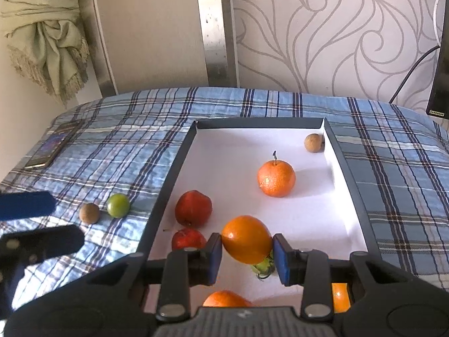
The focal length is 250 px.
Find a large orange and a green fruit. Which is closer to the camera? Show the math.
Large orange: pixel (246, 237), depth ≈ 13.3 cm
Green fruit: pixel (118, 204), depth ≈ 23.6 cm
Depths: 13.3 < 23.6
Closer: large orange
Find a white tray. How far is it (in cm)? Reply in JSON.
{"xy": [316, 216], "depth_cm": 22.9}
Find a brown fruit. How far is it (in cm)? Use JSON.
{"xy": [90, 213], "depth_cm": 23.3}
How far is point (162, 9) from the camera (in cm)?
42.9
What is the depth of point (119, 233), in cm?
23.0
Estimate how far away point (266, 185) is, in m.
0.24
